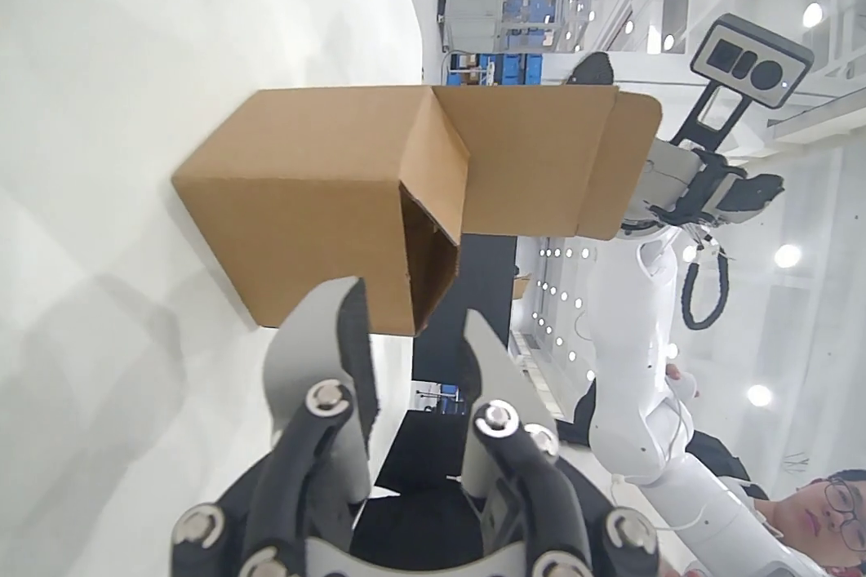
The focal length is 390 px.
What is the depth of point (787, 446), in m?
4.009
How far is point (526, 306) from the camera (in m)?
6.642
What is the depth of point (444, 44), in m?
5.429
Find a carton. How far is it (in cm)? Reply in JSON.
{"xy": [310, 186], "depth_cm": 12.6}
